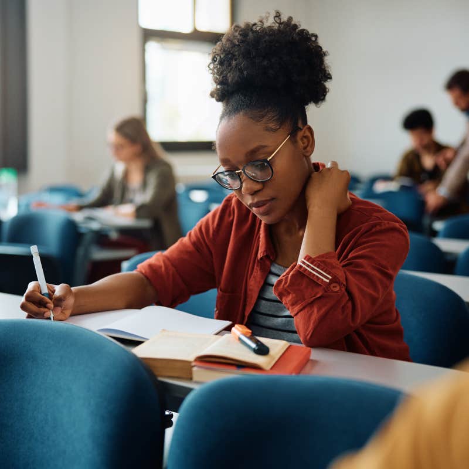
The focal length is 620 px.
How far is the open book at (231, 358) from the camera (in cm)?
112.5
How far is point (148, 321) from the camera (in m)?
1.396
